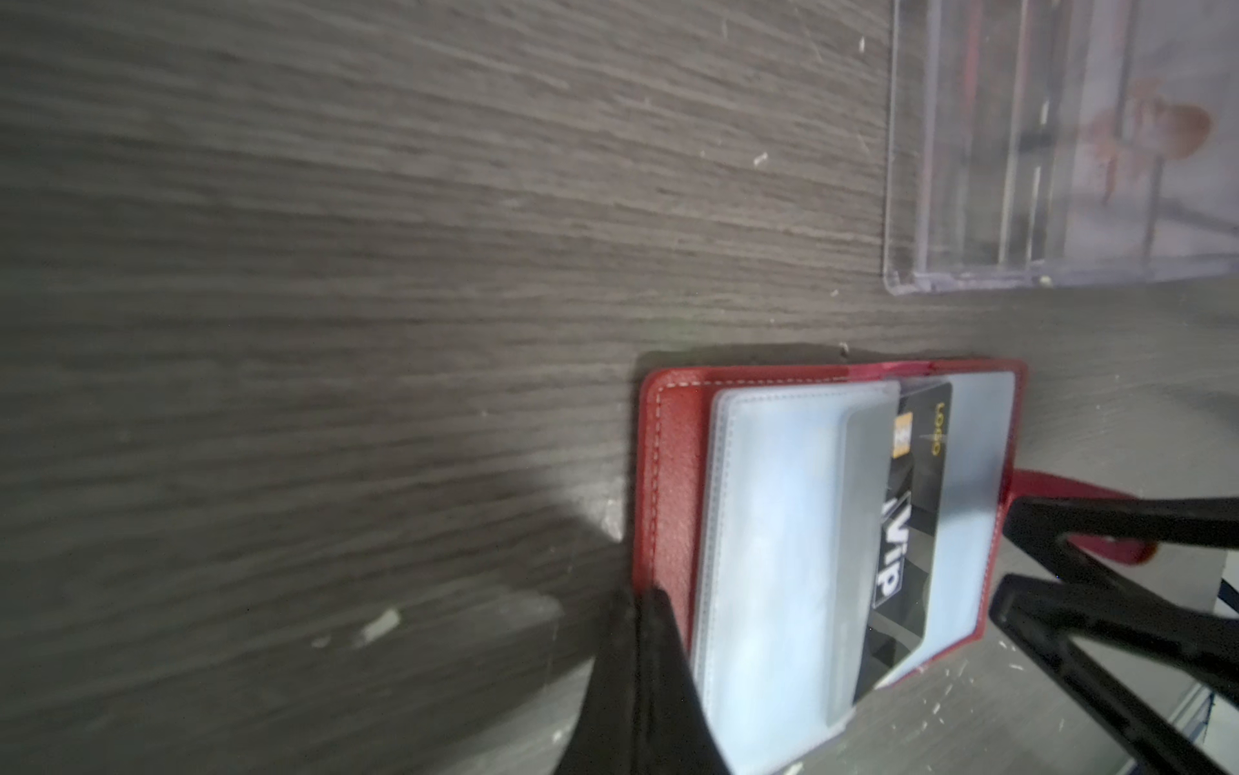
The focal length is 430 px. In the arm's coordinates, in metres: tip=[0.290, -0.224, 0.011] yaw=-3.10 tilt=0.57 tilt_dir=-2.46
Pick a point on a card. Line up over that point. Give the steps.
Card: at (914, 511)
Where the gripper would land: (619, 614)
Error right in the picture ≈ 0.093 m
Error up in the picture ≈ 0.007 m
Picture right, in the arm's axes = (cos(yaw), sin(yaw)) = (cos(-3.10), sin(-3.10)) = (-0.999, -0.042)
Picture up, in the arm's axes = (-sin(yaw), cos(yaw)) = (0.042, -0.999)
Move = error right × picture right + error up × picture up = 0.093 × (-0.999, -0.042) + 0.007 × (0.042, -0.999) = (-0.093, -0.011) m
Goal = tip + move = (0.290, -0.224) + (-0.093, -0.011) = (0.197, -0.235) m
Length of the move = √((-0.093)² + (-0.011)²) = 0.094 m
Already lined up (within 0.02 m)? 0.094 ≥ 0.02, so no
